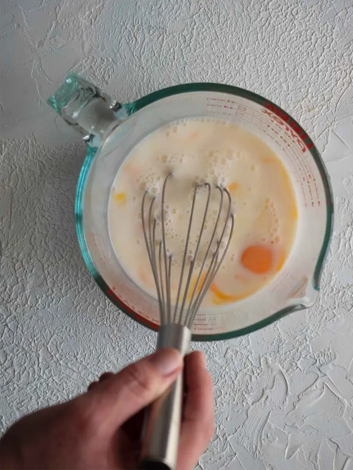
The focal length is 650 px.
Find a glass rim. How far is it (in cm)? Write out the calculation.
Pixel: (229, 92)
Edges: (82, 255), (319, 157)
Apparent size = √((319 - 82)² + (255 - 157)²) = 256 px
Physical size ≈ 15.1 cm
Depth = focal length · physical size / apparent size = 650 · 15.1 / 256 = 38.3 cm
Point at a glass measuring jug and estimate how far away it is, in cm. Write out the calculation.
Pixel: (154, 114)
Edges: (53, 95), (318, 278)
Apparent size = √((318 - 53)² + (278 - 95)²) = 322 px
Physical size ≈ 19.7 cm
Depth = focal length · physical size / apparent size = 650 · 19.7 / 322 = 39.8 cm
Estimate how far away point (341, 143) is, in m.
0.425
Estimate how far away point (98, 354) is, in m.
0.434
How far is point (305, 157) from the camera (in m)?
0.393
